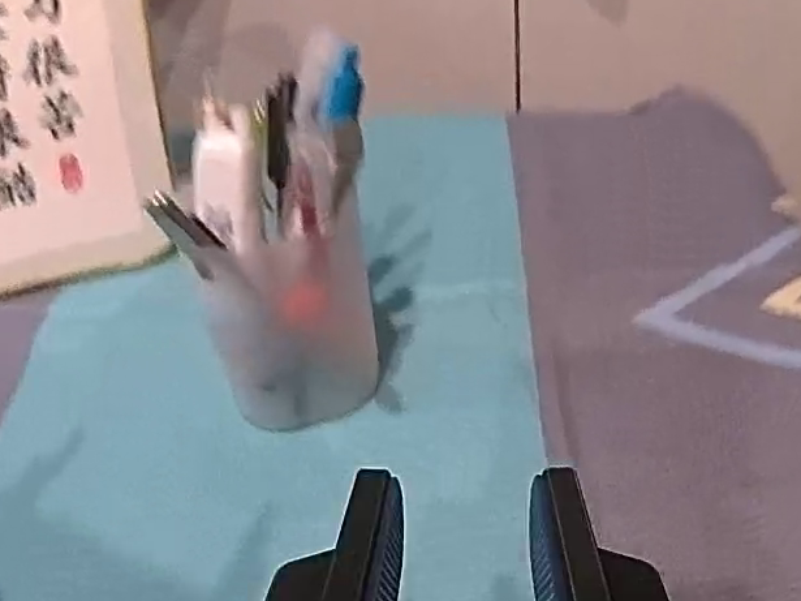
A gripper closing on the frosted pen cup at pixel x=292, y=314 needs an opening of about 6.3 centimetres.
